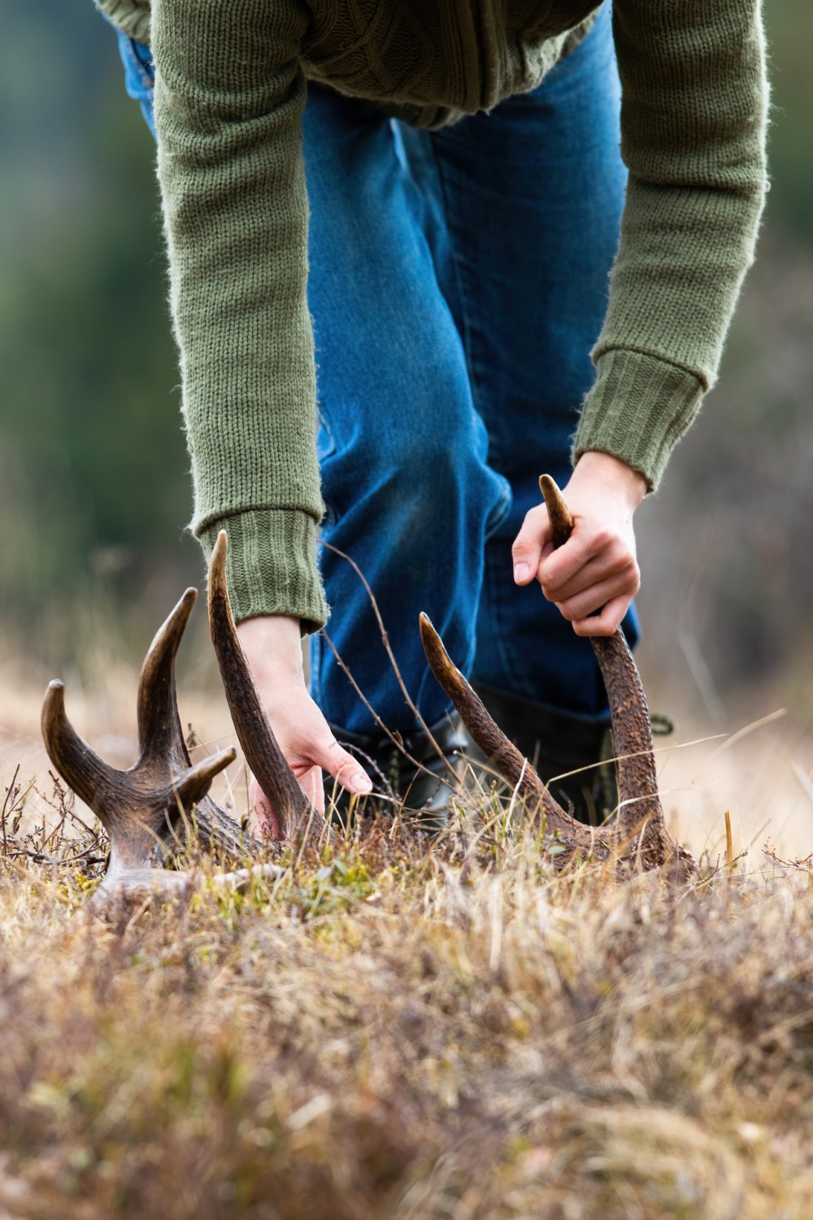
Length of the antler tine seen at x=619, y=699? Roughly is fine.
10in.
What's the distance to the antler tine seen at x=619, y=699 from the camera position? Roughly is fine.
51in.
